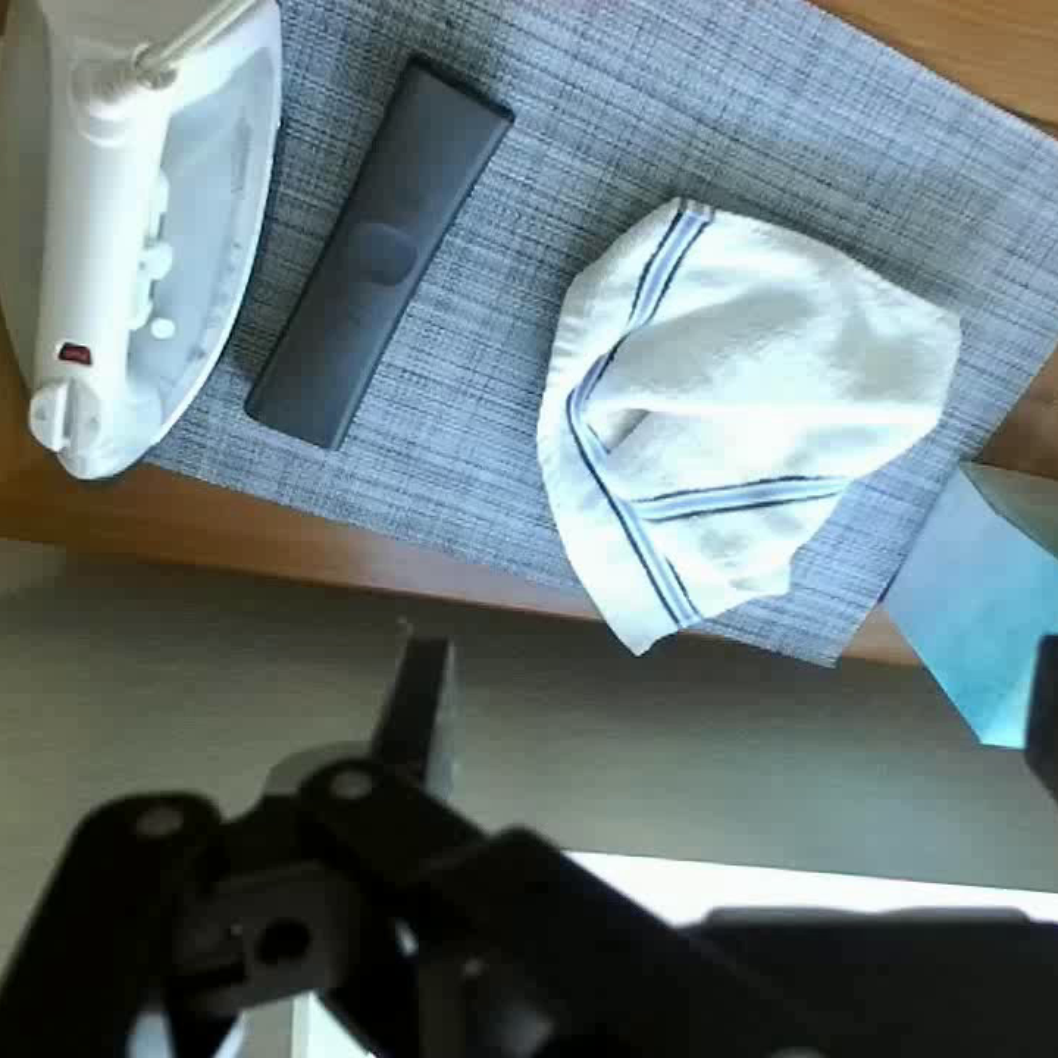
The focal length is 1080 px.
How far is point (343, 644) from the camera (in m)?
0.693
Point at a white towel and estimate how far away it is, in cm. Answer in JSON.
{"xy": [748, 357], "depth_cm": 55.6}
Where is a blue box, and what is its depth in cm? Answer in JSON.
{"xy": [1036, 563], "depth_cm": 56.8}
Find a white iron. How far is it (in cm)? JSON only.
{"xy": [134, 141], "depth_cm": 36.7}
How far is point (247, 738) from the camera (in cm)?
61.2
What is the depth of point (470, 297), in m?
0.545
